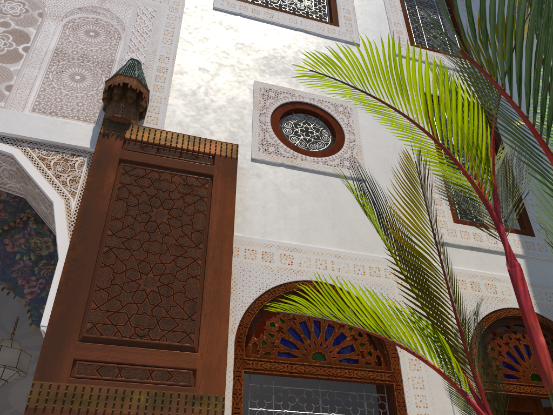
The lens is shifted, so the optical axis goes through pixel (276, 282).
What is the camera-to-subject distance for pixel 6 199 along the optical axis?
205 cm

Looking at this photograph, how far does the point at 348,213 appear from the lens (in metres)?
2.15

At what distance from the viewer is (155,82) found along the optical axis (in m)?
2.25

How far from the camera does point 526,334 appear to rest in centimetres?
208

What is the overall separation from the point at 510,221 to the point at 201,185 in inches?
68.2

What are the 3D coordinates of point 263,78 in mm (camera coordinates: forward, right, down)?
(2483, -69, -1071)

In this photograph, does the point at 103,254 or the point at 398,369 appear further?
the point at 398,369

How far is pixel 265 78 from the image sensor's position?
249 cm

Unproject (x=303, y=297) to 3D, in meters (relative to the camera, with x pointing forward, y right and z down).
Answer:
(1.89, 0.11, 0.06)

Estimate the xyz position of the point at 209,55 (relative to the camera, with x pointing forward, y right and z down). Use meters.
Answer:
(2.46, -0.35, -1.18)

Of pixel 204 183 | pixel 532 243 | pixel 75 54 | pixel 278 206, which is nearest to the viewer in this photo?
pixel 204 183

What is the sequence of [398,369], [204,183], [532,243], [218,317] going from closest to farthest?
[218,317]
[398,369]
[204,183]
[532,243]

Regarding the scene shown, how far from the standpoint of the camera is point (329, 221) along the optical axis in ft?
6.90

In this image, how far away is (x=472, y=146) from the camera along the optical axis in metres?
1.50

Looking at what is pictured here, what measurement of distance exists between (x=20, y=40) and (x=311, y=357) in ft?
6.36

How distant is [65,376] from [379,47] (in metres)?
2.62

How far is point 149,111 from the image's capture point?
2146 millimetres

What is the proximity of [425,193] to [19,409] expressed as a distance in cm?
347

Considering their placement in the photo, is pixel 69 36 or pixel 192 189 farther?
pixel 69 36

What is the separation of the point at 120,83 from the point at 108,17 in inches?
25.8

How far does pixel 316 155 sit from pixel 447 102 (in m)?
0.87

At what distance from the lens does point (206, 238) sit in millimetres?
1810

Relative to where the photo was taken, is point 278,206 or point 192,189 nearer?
point 192,189
